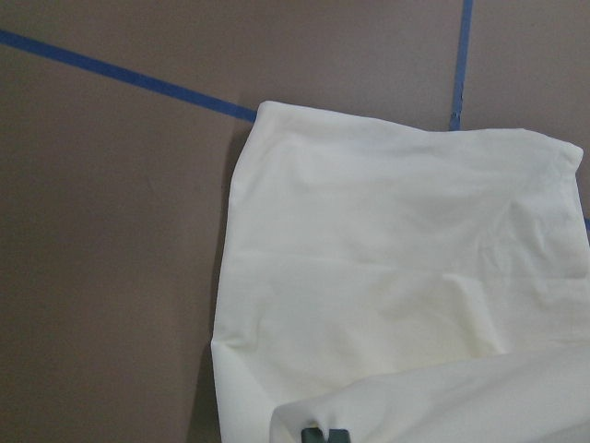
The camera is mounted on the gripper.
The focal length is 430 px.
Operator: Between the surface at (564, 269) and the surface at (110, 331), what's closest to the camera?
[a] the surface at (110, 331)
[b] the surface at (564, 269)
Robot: a
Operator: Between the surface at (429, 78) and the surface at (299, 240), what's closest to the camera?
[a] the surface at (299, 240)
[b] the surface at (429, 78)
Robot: a
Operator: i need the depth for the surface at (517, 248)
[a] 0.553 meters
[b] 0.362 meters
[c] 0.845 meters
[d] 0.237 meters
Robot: b
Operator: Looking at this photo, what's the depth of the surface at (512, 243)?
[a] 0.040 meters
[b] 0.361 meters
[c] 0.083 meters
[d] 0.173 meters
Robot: b
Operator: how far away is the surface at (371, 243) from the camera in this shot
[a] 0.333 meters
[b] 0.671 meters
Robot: a
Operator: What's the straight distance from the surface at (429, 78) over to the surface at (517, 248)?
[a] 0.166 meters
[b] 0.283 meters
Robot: a
